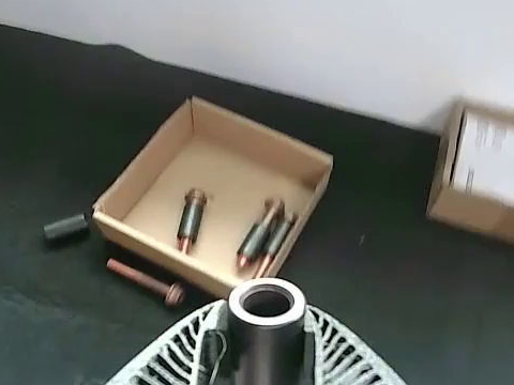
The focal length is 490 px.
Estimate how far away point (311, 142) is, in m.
0.527
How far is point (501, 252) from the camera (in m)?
0.465
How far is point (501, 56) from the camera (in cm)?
44.5
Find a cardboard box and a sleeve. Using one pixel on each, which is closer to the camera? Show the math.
Cardboard box: pixel (229, 180), depth ≈ 48.5 cm
Sleeve: pixel (268, 367), depth ≈ 12.4 cm
Depths: 12.4 < 48.5
Answer: sleeve
